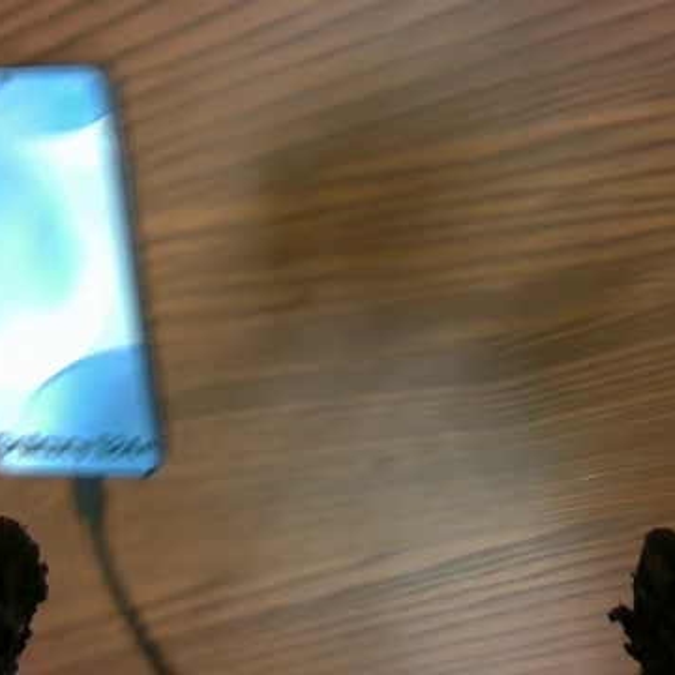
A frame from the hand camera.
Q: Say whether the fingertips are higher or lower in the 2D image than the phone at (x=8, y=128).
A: In the 2D image, the fingertips appear lower than the phone at (x=8, y=128).
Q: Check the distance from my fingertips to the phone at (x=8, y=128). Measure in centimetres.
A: 19.3 cm, roughly.
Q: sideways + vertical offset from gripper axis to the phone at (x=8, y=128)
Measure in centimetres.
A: Go 11.7 cm left and 4.9 cm up.
